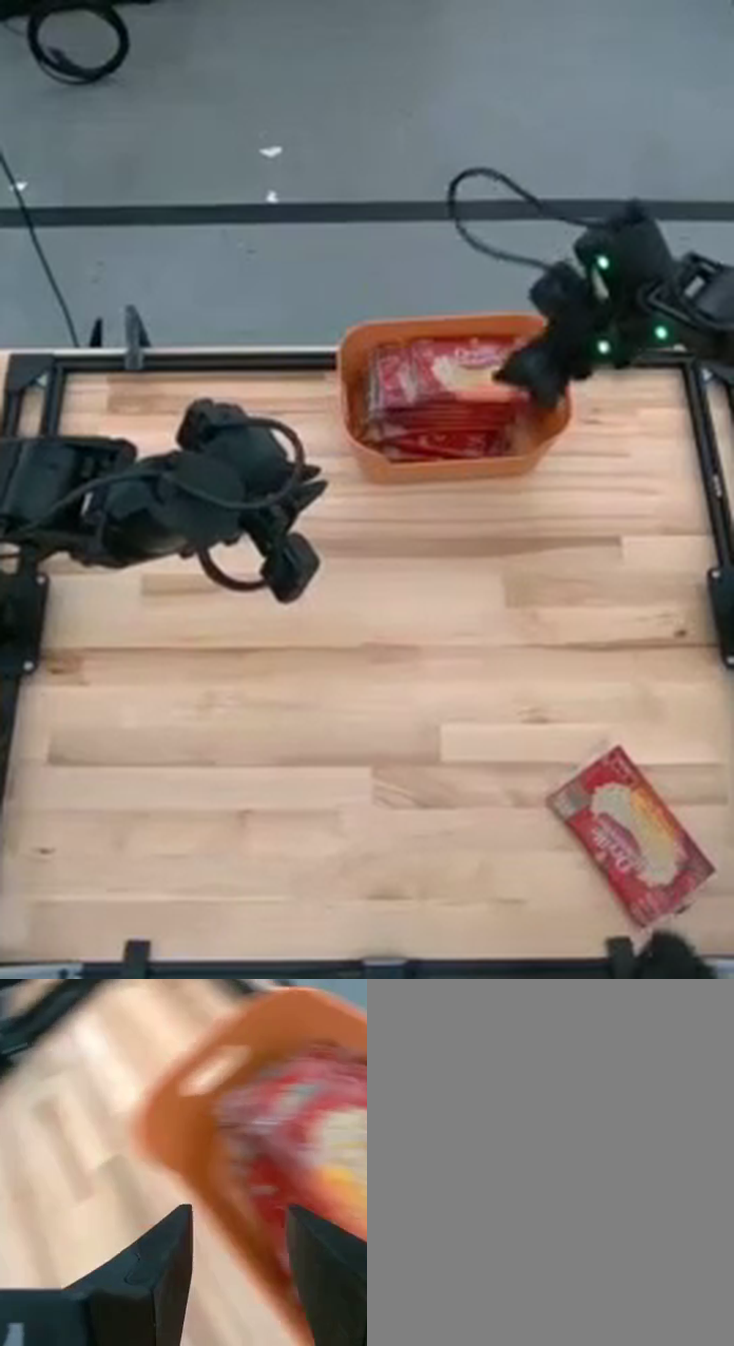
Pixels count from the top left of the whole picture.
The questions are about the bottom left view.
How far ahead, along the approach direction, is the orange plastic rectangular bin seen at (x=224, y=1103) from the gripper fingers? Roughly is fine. 20 centimetres
